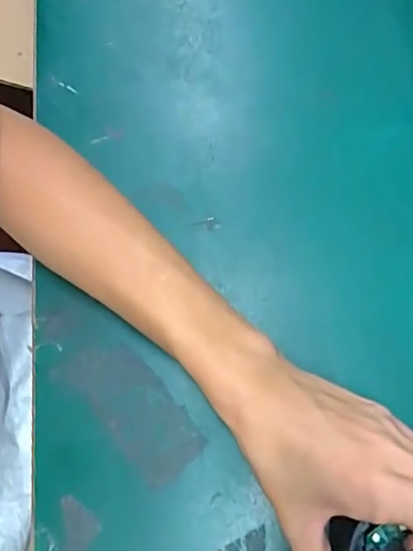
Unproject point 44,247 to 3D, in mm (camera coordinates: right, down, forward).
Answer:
(-103, -19, 332)

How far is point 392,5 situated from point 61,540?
0.48m

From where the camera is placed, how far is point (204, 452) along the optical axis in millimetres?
344

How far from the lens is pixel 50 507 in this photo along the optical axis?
0.34m

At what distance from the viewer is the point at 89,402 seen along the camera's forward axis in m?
0.36

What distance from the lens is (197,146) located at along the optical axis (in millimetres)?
395

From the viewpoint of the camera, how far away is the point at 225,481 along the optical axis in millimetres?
339

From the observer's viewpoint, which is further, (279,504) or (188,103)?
(188,103)

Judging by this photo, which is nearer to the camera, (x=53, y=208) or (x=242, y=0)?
(x=53, y=208)

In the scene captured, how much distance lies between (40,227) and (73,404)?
12.1cm

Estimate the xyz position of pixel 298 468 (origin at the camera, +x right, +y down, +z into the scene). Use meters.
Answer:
(0.050, 0.101, 0.282)

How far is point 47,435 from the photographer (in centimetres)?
35.7

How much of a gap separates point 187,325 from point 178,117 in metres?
0.18

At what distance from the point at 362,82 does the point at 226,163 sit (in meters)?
0.14

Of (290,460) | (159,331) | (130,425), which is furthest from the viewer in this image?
(130,425)

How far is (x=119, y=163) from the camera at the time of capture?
1.283ft

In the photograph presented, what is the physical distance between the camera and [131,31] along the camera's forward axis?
428mm

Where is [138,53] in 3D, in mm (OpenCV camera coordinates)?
(-59, -193, 422)

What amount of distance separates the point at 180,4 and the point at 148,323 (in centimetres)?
29.4

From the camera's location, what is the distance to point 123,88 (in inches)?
16.29

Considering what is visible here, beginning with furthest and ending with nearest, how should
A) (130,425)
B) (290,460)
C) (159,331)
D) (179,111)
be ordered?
(179,111) > (130,425) > (159,331) > (290,460)

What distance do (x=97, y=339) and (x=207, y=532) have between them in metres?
0.14

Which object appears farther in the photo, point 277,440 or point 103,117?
point 103,117
